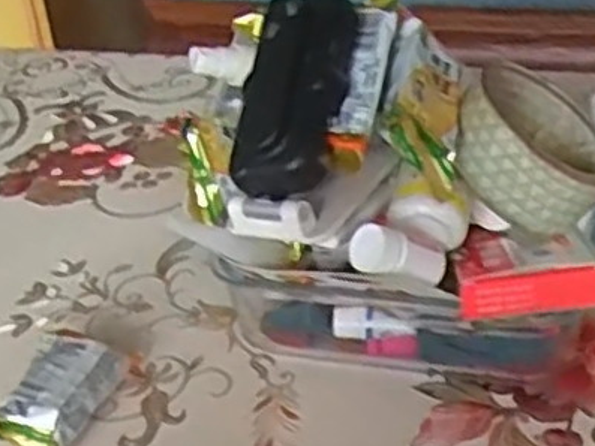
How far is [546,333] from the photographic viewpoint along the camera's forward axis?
51.4 cm

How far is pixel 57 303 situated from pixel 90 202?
0.130 meters

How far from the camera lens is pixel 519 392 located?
0.511 m

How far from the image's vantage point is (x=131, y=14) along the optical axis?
6.499 feet

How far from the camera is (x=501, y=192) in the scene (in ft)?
1.512

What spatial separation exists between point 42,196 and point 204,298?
0.207m

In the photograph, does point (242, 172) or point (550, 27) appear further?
point (550, 27)

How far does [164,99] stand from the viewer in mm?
887

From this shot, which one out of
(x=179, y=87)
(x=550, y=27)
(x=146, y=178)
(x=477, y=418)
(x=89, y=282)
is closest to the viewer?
(x=477, y=418)

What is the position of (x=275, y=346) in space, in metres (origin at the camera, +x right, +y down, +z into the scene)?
(-0.013, 0.073, 0.564)

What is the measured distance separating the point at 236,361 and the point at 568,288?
20.5 cm

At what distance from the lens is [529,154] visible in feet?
1.473

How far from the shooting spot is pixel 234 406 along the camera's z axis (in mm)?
527

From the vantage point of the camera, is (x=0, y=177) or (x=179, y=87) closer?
(x=0, y=177)

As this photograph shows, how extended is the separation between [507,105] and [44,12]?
1361 mm

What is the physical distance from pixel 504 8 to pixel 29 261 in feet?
3.124

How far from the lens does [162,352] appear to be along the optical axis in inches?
22.45

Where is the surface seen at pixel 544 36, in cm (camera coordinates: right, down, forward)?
(36.5, -27.5, 137.7)

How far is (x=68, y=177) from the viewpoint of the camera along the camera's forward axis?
77.2cm

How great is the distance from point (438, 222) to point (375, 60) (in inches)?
3.42

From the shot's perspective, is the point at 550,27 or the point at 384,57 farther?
the point at 550,27

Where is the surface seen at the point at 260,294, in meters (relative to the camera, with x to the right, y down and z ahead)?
(-0.022, 0.042, 0.555)

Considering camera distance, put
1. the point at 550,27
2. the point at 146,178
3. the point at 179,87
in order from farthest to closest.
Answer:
the point at 550,27 > the point at 179,87 > the point at 146,178
